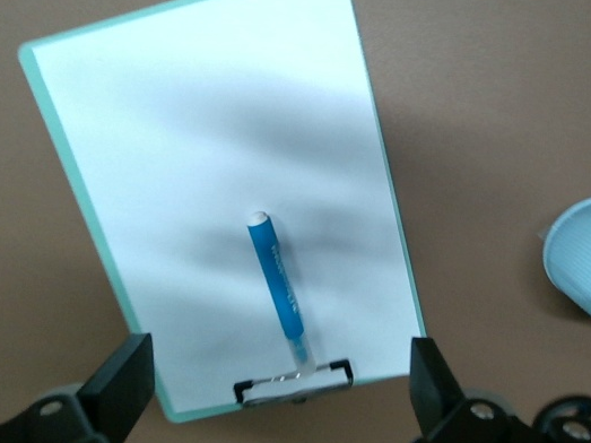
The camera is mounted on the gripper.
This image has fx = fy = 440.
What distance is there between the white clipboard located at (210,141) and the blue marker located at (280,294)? 11.9 centimeters.
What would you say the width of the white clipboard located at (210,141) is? 22.2 centimeters.
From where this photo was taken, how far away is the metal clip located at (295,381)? 34.6 centimeters.
